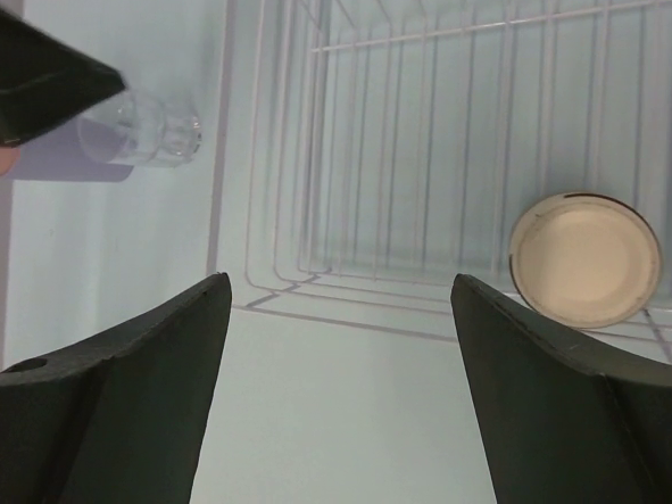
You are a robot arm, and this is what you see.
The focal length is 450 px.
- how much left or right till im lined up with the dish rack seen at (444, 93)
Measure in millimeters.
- Right: 80 mm.
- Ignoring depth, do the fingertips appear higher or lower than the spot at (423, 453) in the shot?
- Higher.
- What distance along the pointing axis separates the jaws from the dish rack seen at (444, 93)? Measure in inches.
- Approximately 8.9 in.
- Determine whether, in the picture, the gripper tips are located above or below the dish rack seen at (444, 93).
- Below.
